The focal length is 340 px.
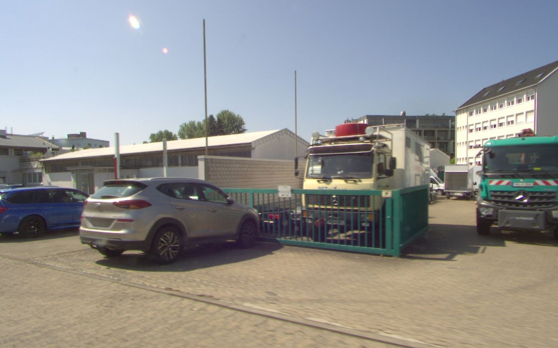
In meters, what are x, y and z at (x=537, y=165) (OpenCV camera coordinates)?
(8.79, -0.27, 11.80)

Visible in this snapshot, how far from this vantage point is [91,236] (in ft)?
20.4

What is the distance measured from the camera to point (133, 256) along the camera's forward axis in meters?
7.21

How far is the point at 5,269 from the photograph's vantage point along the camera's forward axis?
6.08 meters

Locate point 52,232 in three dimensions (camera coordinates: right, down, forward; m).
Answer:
(-7.10, 1.78, 10.53)

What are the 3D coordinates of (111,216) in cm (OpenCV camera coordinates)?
(-297, 73, 599)

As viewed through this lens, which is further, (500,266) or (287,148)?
(287,148)

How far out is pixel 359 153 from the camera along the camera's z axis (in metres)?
9.01

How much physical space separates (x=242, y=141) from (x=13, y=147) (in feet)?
99.5

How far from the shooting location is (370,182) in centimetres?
862

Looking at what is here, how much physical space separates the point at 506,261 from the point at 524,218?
10.7 ft

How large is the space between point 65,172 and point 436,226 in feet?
109

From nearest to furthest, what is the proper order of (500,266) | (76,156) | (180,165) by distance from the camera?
1. (500,266)
2. (180,165)
3. (76,156)

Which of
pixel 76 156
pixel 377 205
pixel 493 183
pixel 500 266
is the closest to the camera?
pixel 500 266

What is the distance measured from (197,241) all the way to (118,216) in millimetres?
1738

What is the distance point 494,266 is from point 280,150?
1800 centimetres

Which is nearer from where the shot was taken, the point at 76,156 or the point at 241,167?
the point at 241,167

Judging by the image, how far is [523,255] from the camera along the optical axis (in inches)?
343

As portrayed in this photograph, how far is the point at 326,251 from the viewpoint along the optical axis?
8.66 m

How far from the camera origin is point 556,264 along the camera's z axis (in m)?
7.51

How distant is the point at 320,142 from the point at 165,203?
16.8 ft

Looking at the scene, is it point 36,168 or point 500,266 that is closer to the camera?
point 500,266

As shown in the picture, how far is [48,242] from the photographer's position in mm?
8833
